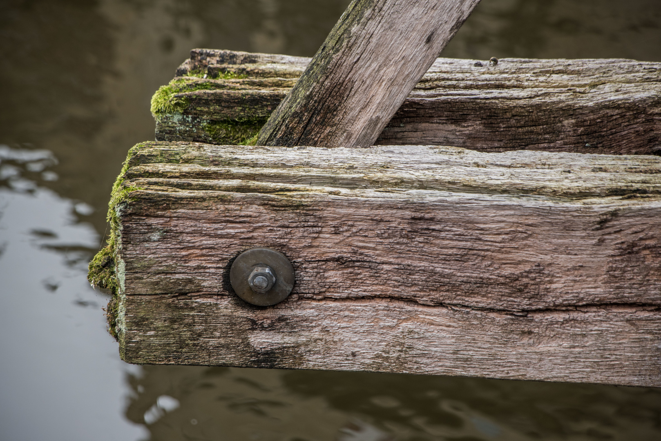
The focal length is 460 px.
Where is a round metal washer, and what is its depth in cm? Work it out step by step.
Pixel: (258, 260)
Endpoints: (229, 269), (293, 282)
Size in pixels = √((293 − 229)² + (282 − 269)²) = 65 px
Actual size ≈ 6.0 cm
Depth = focal length × actual size ÷ size in pixels = 460 × 6.0 ÷ 65 = 42.5 cm
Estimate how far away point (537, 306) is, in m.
0.438
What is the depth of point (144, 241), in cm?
41.4
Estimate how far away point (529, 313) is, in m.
0.441
